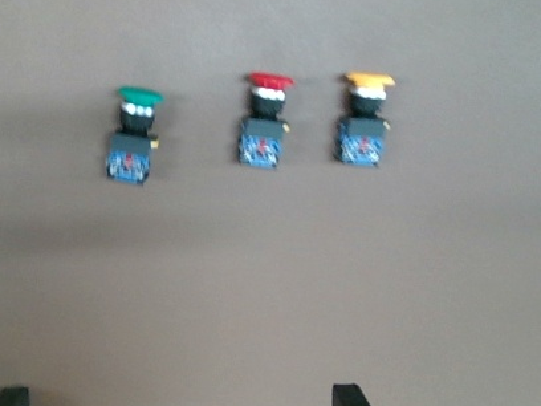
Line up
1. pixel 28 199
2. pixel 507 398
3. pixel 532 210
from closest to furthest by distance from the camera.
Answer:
1. pixel 28 199
2. pixel 532 210
3. pixel 507 398

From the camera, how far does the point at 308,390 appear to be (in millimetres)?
536

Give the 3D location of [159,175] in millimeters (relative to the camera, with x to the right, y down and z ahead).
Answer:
(-100, -25, 455)

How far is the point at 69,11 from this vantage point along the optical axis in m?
0.409

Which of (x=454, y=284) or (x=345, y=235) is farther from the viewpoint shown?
(x=454, y=284)

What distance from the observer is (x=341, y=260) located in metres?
0.505

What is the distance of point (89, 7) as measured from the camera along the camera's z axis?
1.348ft

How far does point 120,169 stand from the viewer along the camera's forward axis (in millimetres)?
422

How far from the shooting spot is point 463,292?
536 mm

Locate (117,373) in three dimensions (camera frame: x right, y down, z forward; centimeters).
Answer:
(-15.3, 17.0, 49.5)

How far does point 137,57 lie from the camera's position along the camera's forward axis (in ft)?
1.402

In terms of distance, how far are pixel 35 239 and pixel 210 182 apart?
0.169m

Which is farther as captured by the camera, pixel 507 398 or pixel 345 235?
pixel 507 398

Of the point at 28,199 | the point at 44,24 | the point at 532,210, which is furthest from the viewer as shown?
the point at 532,210

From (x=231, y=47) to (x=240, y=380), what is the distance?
324mm

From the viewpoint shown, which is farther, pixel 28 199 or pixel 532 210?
pixel 532 210

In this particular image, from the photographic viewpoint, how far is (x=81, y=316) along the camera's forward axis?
0.475m

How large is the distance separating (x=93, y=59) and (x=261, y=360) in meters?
0.328

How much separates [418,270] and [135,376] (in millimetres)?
299

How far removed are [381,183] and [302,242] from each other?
91mm

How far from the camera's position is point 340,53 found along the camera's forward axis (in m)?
0.456

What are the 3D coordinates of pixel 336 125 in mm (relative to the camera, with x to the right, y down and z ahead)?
(58, -70, 471)

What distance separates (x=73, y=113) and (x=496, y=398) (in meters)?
0.525
